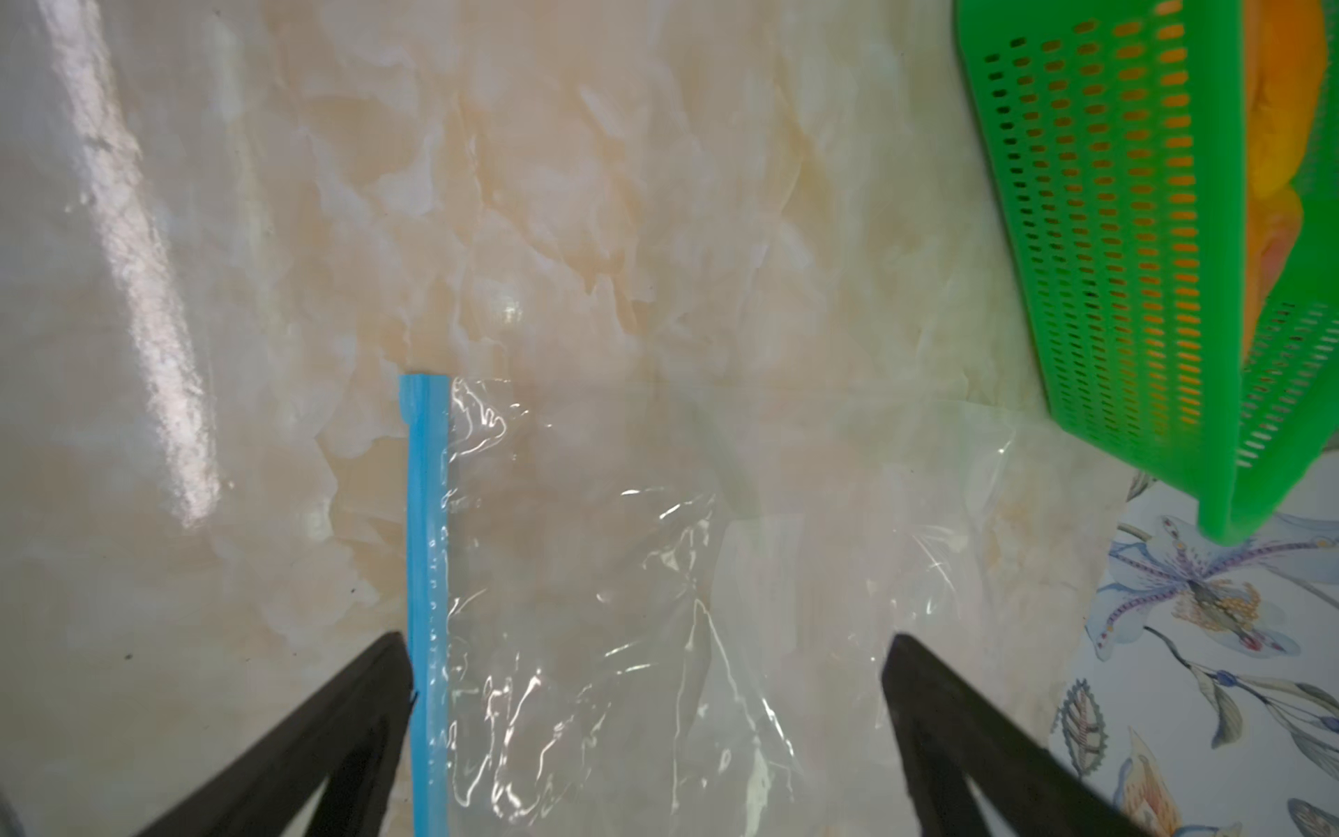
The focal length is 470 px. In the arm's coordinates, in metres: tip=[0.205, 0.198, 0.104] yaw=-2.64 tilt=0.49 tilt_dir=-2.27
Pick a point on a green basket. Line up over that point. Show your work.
Green basket: pixel (1109, 97)
Where the gripper would land: (544, 471)
Gap right in the image ≈ 0.202 m
Gap up in the image ≈ 0.127 m
Image right, in the arm's axes = (cos(yaw), sin(yaw)) = (cos(-2.64), sin(-2.64)) = (-0.877, -0.481)
Image up, in the arm's axes = (-sin(yaw), cos(yaw)) = (0.481, -0.877)
Move = gap right · image right + gap up · image up = 0.202 · (-0.877, -0.481) + 0.127 · (0.481, -0.877) = (-0.116, -0.209) m
Target = tip + move = (0.205, 0.198) + (-0.116, -0.209) = (0.089, -0.011) m
Length of the move = √((-0.116)² + (-0.209)²) = 0.239 m
Lined up already (within 0.02 m)? 0.239 ≥ 0.02, so no
